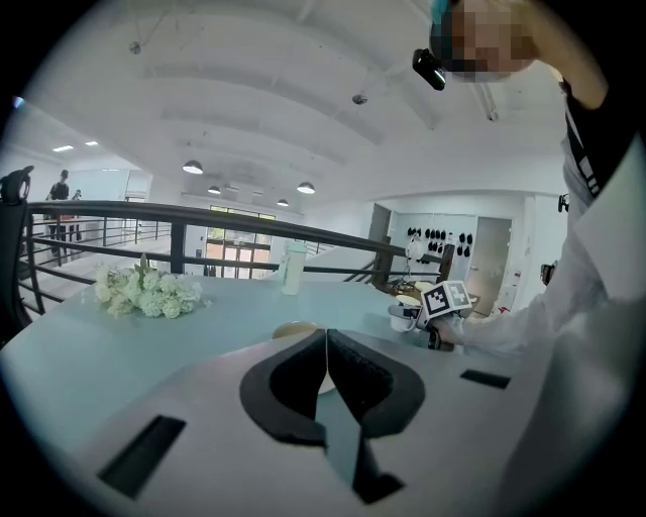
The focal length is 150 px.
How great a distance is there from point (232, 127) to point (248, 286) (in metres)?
4.46

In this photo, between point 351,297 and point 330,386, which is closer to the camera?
point 330,386

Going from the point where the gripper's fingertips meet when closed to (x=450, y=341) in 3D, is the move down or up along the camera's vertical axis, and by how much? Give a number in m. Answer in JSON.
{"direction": "down", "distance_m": 0.122}

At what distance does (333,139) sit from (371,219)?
7.643 ft

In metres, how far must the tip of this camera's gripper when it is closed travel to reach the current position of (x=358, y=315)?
0.40

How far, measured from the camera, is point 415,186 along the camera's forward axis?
242.8cm

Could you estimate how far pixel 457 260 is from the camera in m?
3.09

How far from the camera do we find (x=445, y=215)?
3382mm

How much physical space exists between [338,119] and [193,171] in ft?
11.56

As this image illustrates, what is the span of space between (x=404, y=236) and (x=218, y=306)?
5091mm

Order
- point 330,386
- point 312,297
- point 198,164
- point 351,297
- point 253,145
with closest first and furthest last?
1. point 330,386
2. point 312,297
3. point 351,297
4. point 198,164
5. point 253,145

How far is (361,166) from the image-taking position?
3714 millimetres

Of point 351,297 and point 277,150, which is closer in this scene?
point 351,297

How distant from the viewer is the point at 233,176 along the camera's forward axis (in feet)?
15.92

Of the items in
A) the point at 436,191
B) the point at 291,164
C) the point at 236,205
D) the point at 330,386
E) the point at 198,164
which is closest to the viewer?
the point at 330,386

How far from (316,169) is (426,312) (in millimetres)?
5286

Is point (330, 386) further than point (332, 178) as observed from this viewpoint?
No

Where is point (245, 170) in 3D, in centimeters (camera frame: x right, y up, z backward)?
(-276.7, 309.0, -464.8)

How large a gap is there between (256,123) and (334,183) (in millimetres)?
2891

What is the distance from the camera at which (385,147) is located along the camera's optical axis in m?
3.03

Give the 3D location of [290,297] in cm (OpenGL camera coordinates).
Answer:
(-11.6, -14.2, -51.2)

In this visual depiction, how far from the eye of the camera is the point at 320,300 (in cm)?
53.3

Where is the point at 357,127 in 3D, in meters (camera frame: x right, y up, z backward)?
(0.763, 2.878, -2.747)

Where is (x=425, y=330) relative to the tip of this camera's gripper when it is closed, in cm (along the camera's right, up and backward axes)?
(21.8, -11.1, -17.1)

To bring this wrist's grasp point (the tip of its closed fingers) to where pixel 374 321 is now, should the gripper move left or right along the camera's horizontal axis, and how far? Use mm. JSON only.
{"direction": "right", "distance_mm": 151}

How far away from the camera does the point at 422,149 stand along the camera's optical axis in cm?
225.1

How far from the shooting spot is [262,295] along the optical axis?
1.568 feet
